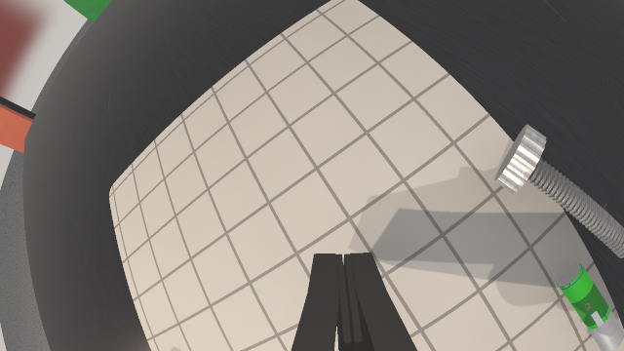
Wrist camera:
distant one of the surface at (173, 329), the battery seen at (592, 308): the surface at (173, 329)
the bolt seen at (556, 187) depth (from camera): 8.7cm
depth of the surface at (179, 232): 16.4cm
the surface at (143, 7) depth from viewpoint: 30.2cm
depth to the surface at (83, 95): 29.4cm
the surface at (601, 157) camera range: 9.4cm
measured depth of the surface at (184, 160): 17.9cm
